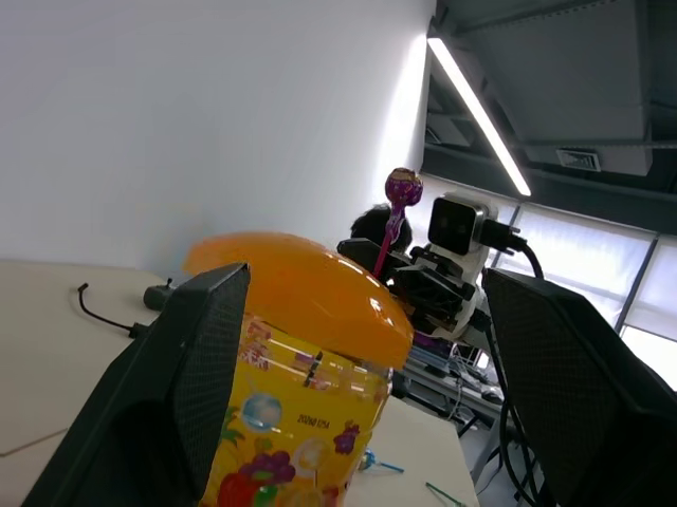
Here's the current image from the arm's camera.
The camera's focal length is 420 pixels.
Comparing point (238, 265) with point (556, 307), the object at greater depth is point (238, 265).
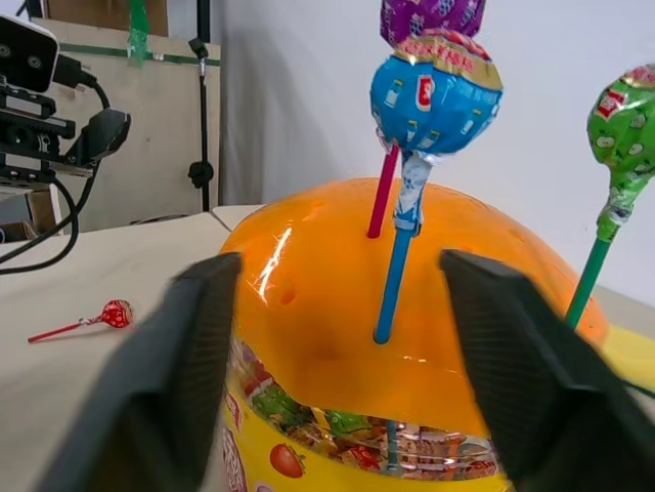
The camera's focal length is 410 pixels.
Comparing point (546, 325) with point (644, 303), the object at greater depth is point (644, 303).
